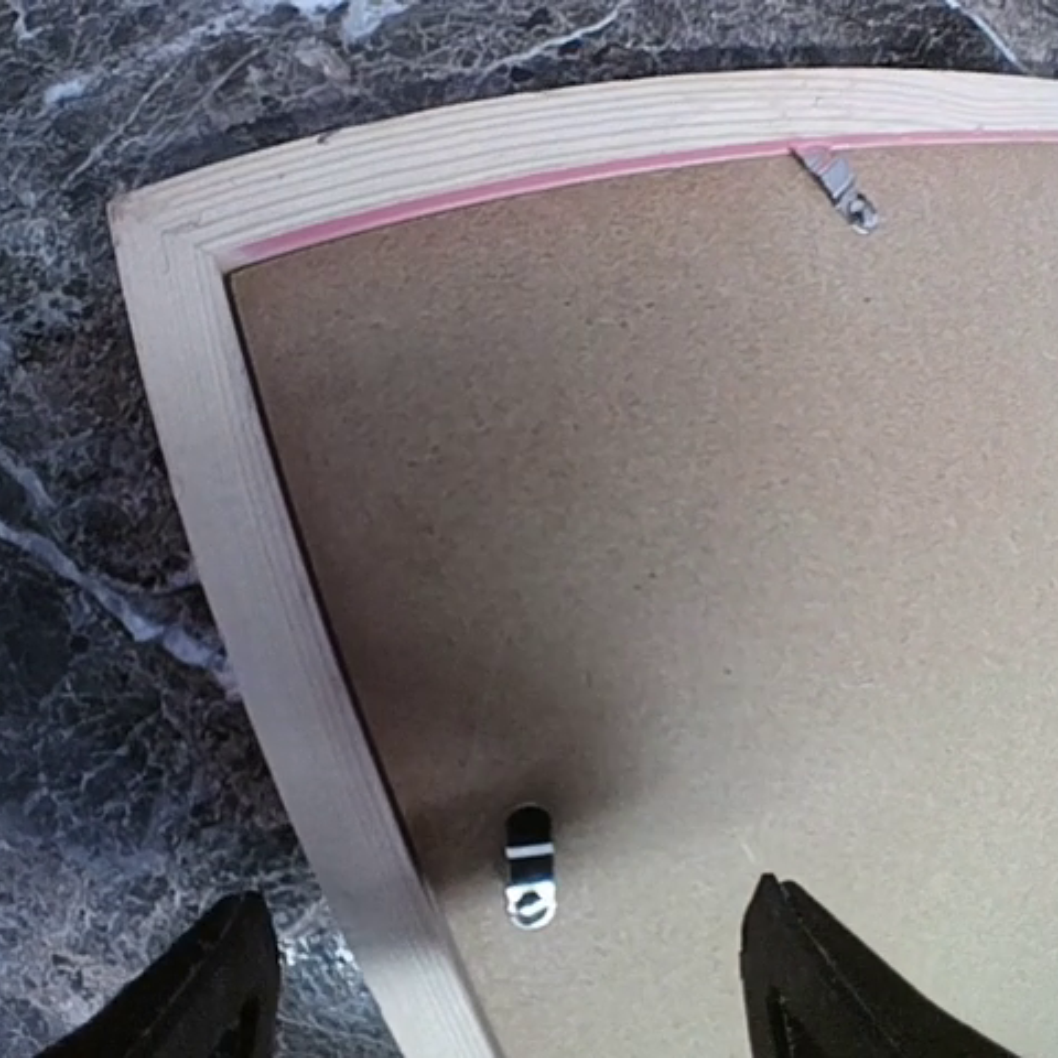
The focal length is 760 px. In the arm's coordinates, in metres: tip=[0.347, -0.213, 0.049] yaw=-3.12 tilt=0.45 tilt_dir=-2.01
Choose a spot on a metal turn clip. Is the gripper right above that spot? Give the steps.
Metal turn clip: at (834, 175)
Where the gripper would land: (476, 851)
Gap right in the image ~ 0.072 m
Gap up in the image ~ 0.121 m
Image right, in the arm's axes = (cos(yaw), sin(yaw)) = (cos(-3.12), sin(-3.12)) = (-1.000, -0.022)
Image up, in the arm's axes = (-sin(yaw), cos(yaw)) = (0.022, -1.000)
Move = gap right * image right + gap up * image up = 0.072 * (-1.000, -0.022) + 0.121 * (0.022, -1.000) = (-0.069, -0.123) m
Goal = tip + move = (0.347, -0.213) + (-0.069, -0.123) = (0.278, -0.336) m
Distance to move = sqrt((-0.069)**2 + (-0.123)**2) = 0.141 m
Lined up (within 0.02 m)? 0.141 >= 0.02, so no
